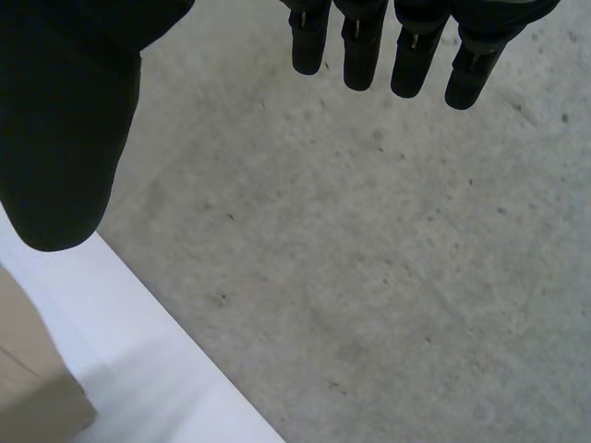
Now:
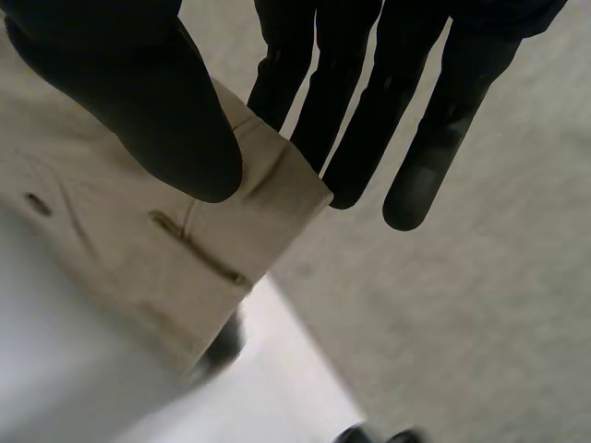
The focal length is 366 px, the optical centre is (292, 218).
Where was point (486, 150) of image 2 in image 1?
[399, 142]
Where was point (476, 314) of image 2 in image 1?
[417, 337]
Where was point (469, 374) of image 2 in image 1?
[420, 413]
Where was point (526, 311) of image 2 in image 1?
[470, 323]
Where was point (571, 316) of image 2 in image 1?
[515, 320]
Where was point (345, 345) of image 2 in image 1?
[265, 409]
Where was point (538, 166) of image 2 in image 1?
[456, 155]
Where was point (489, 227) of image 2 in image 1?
[416, 231]
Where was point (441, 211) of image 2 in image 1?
[360, 219]
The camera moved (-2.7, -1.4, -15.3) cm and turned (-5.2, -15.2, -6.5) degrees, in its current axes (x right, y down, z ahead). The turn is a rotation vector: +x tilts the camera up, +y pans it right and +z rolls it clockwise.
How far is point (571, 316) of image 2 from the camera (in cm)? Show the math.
Same point in image 1: (515, 320)
Lens distortion: small
With the camera's turn undone = (515, 320) rotated by (5.2, 15.2, 6.5) degrees = (653, 339)
Shift in x = 653 - 571 = 82 px
Pixels from centre = 653 - 292 = 361 px
Depth = (focal length * move right - pixels from centre * move ahead) / shift = (366 * (-2.7) - 361 * (-15.3)) / 82 = (-988.2 - (-5523.3)) / 82 = 4535.1 / 82 = 55.3 cm
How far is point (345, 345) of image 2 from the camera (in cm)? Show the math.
Same point in image 1: (265, 409)
Lens distortion: small
With the camera's turn undone = (265, 409) rotated by (5.2, 15.2, 6.5) degrees = (343, 371)
Shift in y = 371 - 345 = 26 px
Pixels from centre = 371 - 218 = 153 px
Depth = (focal length * move down - pixels from centre * move ahead) / shift = (366 * (-1.4) - 153 * (-15.3)) / 26 = (-512.4 - (-2340.9)) / 26 = 1828.5 / 26 = 70.3 cm
